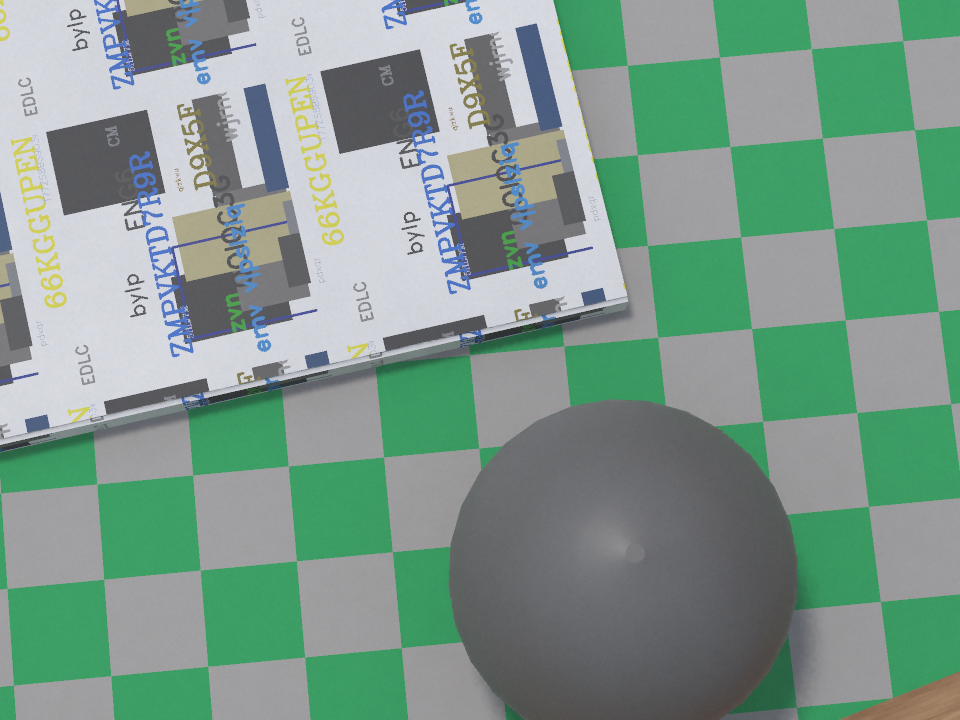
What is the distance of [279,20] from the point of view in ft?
1.870

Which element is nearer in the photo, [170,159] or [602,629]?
[602,629]

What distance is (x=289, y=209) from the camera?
562mm

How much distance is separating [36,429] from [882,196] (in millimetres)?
181

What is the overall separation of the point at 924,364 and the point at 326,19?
0.143 m

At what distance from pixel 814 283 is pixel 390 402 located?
92 millimetres

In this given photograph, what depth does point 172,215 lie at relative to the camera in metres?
0.562

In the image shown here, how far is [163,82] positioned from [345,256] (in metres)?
0.053

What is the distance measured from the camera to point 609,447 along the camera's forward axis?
50.4 cm

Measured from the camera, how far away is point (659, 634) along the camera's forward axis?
49.4 cm

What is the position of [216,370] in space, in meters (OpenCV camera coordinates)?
(-0.053, 0.002, 0.556)

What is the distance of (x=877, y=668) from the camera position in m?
0.556

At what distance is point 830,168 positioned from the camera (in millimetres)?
576

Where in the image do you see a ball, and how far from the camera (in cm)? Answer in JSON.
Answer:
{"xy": [622, 567], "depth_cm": 49.2}

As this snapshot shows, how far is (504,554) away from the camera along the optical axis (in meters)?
0.502

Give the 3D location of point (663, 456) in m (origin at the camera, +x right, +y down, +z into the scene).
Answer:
(0.034, 0.018, 0.502)

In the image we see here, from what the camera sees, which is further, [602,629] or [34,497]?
[34,497]
